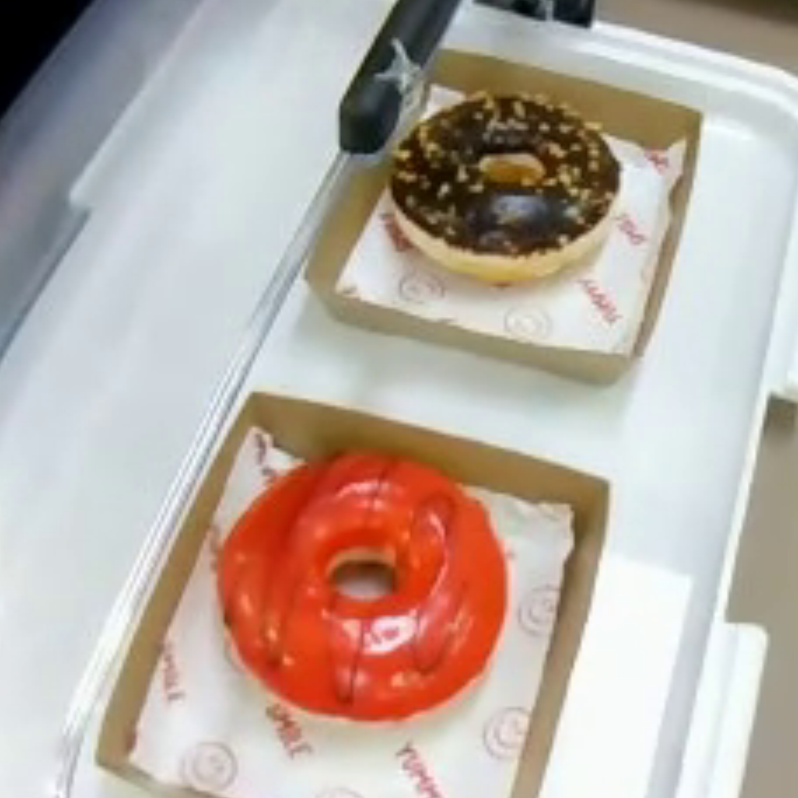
Q1. Would the chocolate donut at (505, 180) make it through a 6.9 cm-wide passage?
A1. no

Q2. Does a 22 cm opening suffice to grasp the red-glazed donut at (390, 656) across its width?
A2. yes

